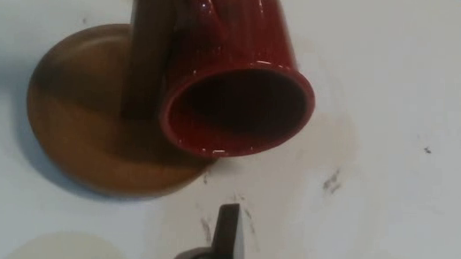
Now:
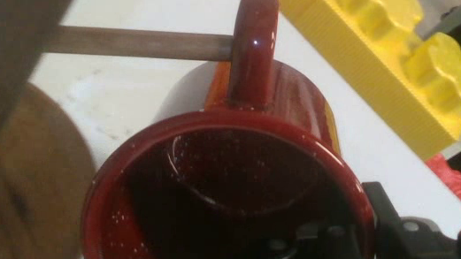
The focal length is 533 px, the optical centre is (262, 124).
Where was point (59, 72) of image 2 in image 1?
hidden
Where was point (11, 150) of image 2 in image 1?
hidden
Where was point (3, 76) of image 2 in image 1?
[165, 29]
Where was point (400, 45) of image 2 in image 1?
out of view
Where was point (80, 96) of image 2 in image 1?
hidden
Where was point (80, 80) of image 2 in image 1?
hidden
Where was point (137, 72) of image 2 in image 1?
hidden
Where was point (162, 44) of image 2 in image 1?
out of view
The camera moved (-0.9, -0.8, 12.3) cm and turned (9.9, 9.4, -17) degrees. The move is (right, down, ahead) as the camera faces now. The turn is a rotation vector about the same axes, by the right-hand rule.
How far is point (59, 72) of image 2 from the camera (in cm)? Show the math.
In image 1: hidden, so can't triangulate
Depth: about 34.5 cm
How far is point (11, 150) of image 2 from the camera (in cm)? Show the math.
In image 1: hidden, so can't triangulate
Depth: about 28.3 cm
